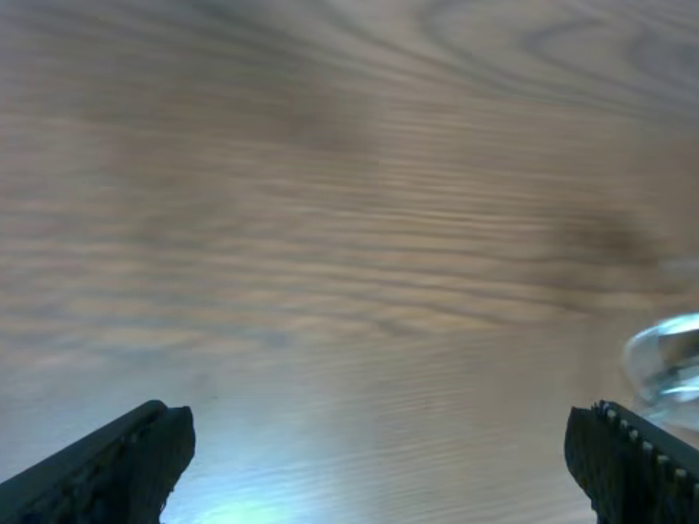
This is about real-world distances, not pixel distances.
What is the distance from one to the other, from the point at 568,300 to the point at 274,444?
270mm

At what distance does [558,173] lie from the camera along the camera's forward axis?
1.341ft

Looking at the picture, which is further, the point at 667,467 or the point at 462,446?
the point at 462,446

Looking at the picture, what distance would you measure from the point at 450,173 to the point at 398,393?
0.568 feet

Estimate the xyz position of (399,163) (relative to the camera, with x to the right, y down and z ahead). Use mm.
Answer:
(38, -74, 355)

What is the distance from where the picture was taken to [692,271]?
46.2 centimetres

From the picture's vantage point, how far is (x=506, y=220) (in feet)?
1.262

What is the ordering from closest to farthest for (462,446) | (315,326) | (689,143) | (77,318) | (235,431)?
1. (77,318)
2. (235,431)
3. (315,326)
4. (462,446)
5. (689,143)

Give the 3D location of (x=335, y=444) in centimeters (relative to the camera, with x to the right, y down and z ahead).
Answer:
(-0.9, 12.3, 32.0)

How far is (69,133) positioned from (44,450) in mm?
177

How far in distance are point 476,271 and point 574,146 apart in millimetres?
162

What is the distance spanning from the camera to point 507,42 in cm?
40.1

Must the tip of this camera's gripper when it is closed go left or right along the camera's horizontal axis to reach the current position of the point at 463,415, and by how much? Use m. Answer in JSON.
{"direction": "right", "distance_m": 0.082}

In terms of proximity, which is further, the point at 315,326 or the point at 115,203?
the point at 315,326

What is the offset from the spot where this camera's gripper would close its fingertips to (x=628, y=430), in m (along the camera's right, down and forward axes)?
(0.041, -0.006, -0.020)

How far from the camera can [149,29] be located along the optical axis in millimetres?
302

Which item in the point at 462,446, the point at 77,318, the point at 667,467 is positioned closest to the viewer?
the point at 667,467

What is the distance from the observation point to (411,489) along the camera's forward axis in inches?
13.22

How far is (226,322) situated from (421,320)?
139 mm

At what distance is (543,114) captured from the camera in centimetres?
40.9

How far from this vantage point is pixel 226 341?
11.89 inches

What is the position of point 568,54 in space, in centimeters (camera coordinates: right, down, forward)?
(20.5, -19.4, 42.6)

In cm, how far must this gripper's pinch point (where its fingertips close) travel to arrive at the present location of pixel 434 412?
27.1

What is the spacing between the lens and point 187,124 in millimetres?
305

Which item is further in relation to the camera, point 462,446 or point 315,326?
point 462,446

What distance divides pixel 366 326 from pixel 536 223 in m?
0.179

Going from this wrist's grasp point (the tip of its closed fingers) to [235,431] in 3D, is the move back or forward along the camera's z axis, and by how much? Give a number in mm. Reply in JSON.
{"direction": "forward", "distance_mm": 204}
